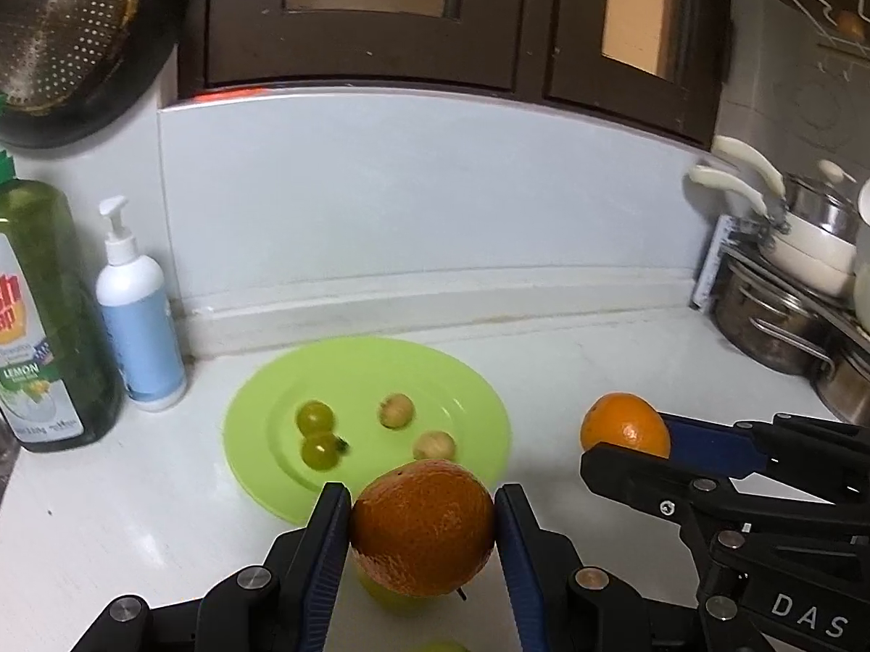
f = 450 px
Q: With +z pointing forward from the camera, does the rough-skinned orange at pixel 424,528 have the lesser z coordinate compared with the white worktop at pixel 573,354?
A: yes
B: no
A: A: yes
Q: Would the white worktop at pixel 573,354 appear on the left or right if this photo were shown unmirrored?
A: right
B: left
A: A: right
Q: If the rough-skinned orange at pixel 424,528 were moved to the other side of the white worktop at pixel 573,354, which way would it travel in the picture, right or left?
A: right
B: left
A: A: right
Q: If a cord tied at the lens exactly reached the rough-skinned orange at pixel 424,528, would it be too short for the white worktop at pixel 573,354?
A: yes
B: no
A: A: yes
